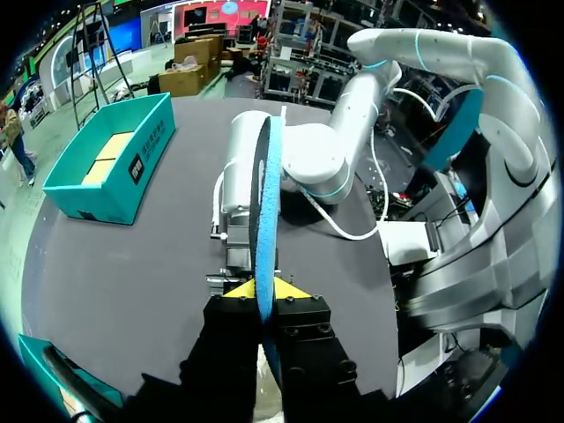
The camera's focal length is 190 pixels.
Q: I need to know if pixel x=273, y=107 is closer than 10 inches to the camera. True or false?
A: false
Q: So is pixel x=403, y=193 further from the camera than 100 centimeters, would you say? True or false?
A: true
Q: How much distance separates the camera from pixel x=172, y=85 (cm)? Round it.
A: approximately 183 centimeters
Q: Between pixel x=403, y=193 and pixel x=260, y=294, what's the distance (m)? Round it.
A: approximately 1.97 meters
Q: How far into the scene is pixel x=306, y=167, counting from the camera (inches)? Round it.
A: approximately 10 inches
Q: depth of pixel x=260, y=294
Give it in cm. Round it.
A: approximately 9 centimeters
